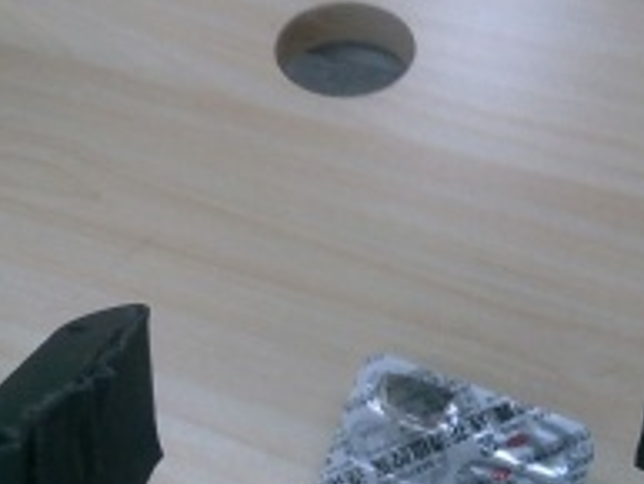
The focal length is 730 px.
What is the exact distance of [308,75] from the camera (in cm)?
26.8

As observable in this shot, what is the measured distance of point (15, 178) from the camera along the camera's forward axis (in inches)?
9.20

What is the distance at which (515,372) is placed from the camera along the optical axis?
0.19 metres

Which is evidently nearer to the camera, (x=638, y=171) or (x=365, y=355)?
(x=365, y=355)

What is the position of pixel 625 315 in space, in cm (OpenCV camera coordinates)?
(8.4, 2.0, 19.8)

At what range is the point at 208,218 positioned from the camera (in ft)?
0.73

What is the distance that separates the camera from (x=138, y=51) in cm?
26.4

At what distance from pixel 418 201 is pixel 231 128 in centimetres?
6.7

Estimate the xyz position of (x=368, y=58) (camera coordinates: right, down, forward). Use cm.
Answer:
(1.8, -6.8, 27.8)

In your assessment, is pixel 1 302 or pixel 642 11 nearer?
pixel 1 302

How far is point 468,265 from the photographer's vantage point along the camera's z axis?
209 mm

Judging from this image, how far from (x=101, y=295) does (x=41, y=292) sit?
1.8 cm

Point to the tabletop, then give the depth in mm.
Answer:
(345, 51), 279 mm

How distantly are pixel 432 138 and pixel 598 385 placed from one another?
0.09m

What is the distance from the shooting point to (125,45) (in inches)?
10.51

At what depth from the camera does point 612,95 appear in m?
0.24

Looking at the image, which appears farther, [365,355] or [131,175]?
[131,175]

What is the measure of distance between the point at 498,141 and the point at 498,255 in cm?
4.3
